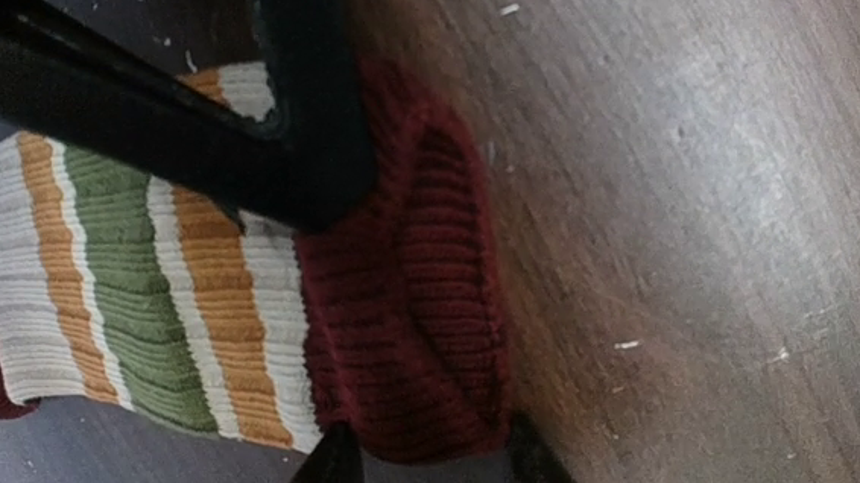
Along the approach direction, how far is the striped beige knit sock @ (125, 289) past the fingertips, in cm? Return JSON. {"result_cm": 2.2}
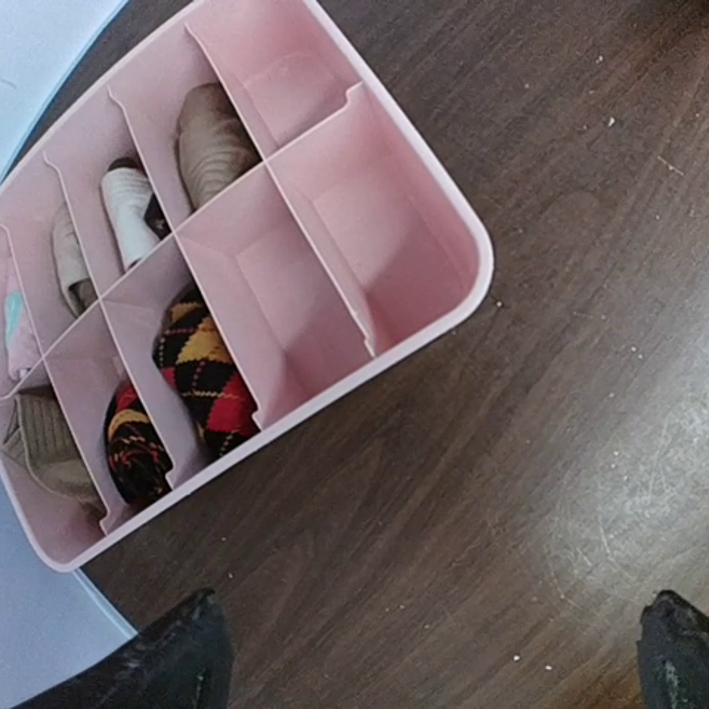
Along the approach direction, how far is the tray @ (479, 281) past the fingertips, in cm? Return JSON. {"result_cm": 12.3}
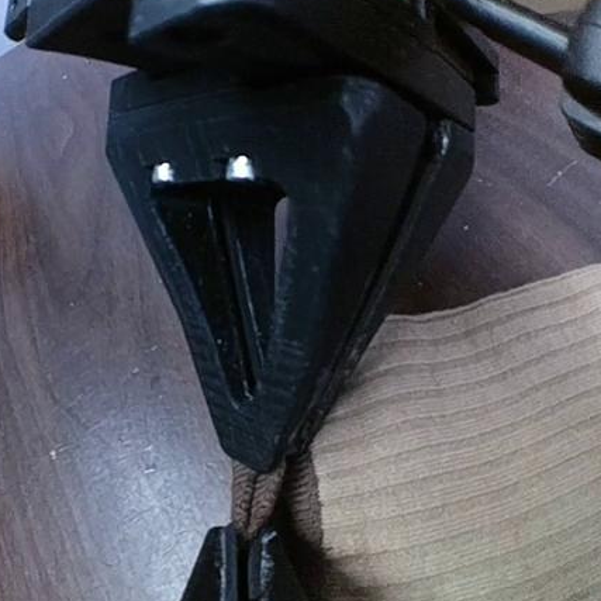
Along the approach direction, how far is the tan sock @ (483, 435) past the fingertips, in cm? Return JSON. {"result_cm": 1.0}
